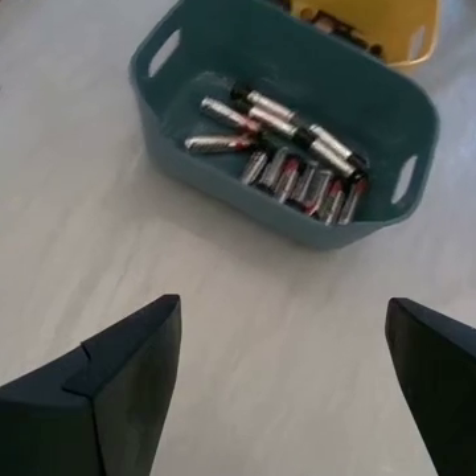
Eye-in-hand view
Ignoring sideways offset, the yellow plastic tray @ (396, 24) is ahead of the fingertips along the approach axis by 25 cm.
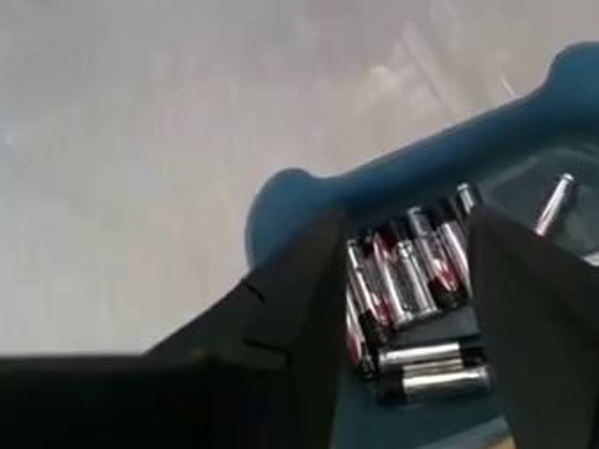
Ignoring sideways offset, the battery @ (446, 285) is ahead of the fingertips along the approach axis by 10 cm.
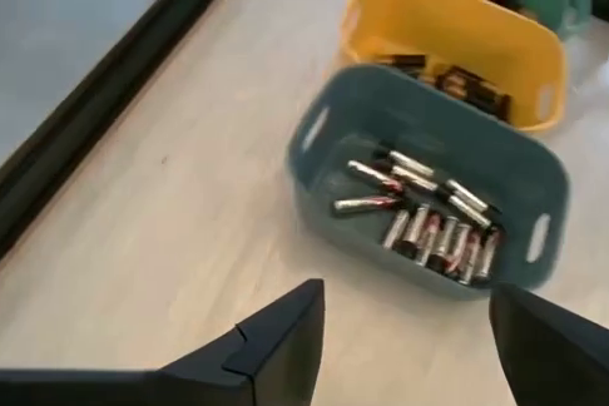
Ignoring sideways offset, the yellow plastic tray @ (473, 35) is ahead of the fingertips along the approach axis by 25 cm.
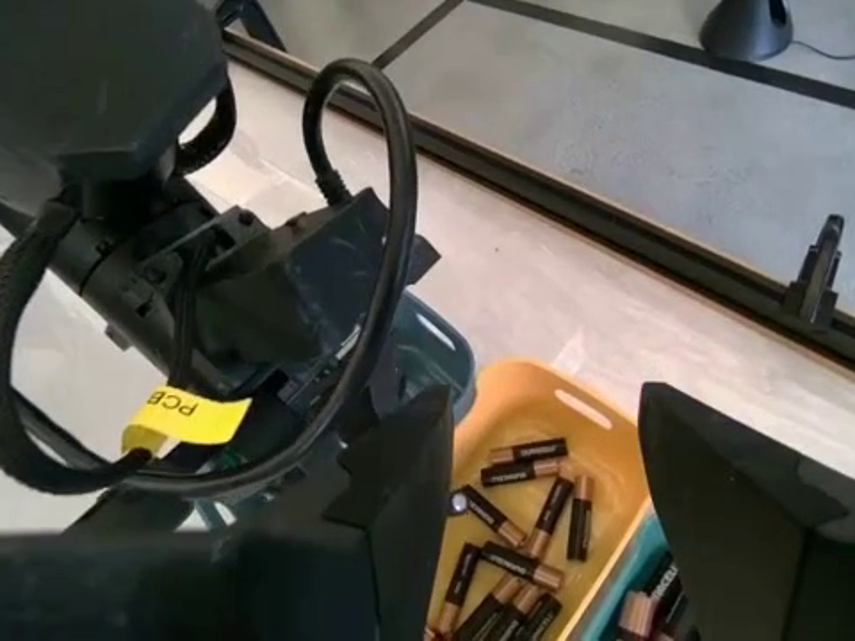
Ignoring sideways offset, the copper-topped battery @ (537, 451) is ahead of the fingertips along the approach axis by 18 cm.
